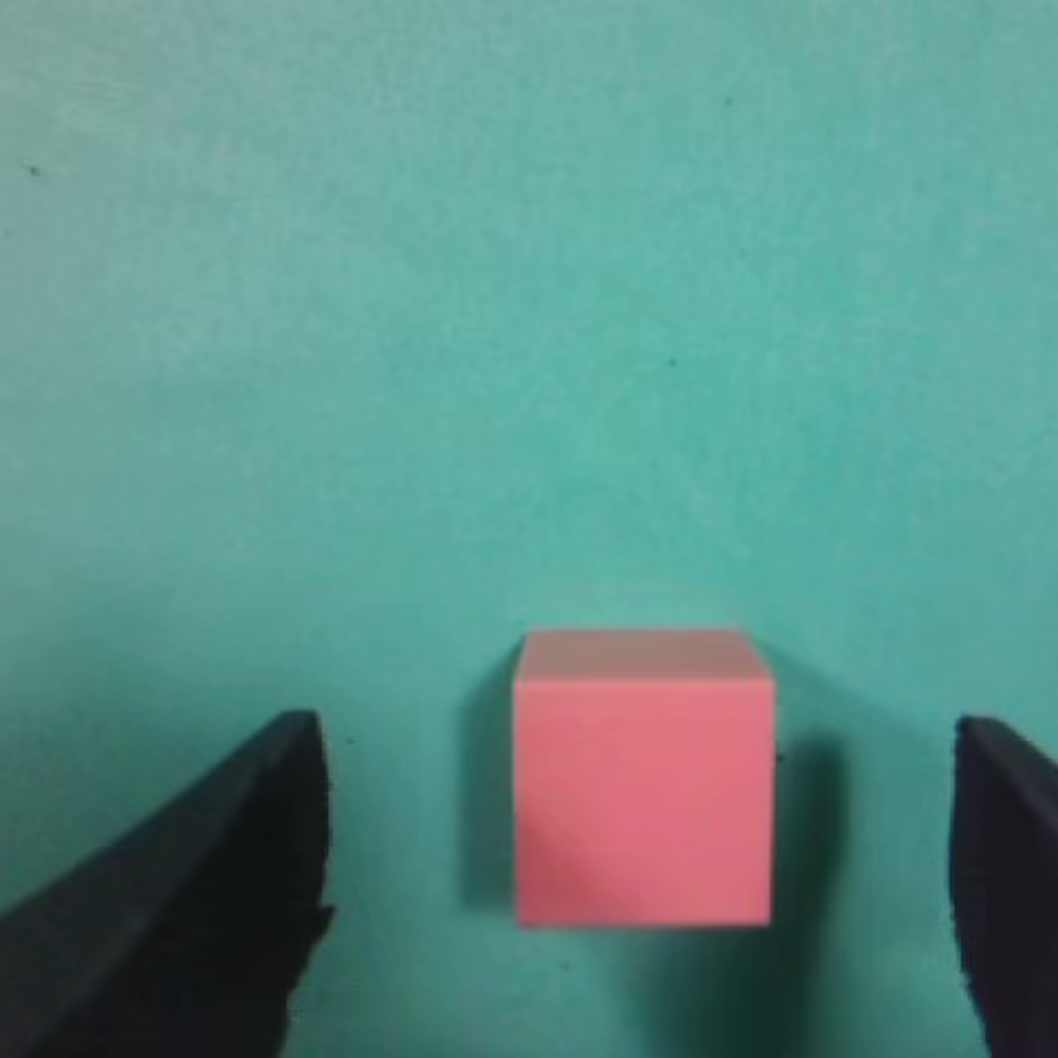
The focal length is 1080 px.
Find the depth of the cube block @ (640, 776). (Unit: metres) 0.14 m.
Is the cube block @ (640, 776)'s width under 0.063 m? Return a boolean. True
